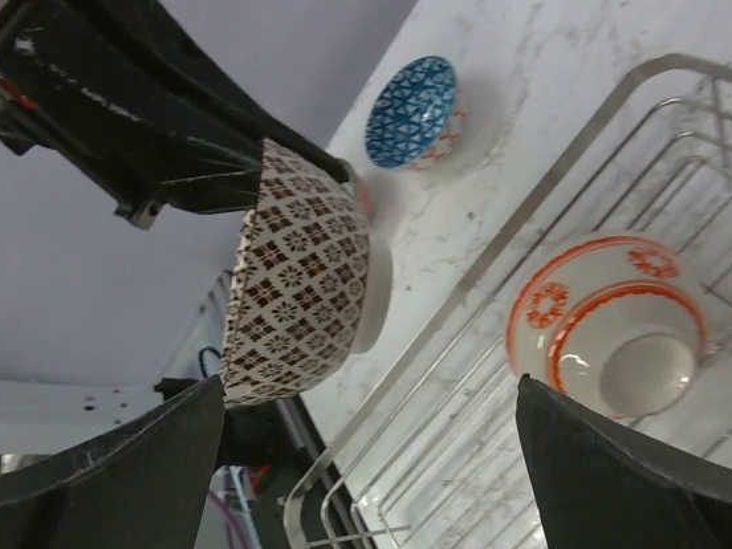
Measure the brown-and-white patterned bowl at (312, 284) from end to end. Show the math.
Actual size ~ 8.5 cm
Opposite edges: (290, 395), (331, 180)
Size in pixels = sqrt((331 - 290)**2 + (395 - 180)**2) = 219 px
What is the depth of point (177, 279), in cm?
80.0
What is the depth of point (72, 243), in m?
0.695
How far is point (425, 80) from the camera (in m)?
0.527
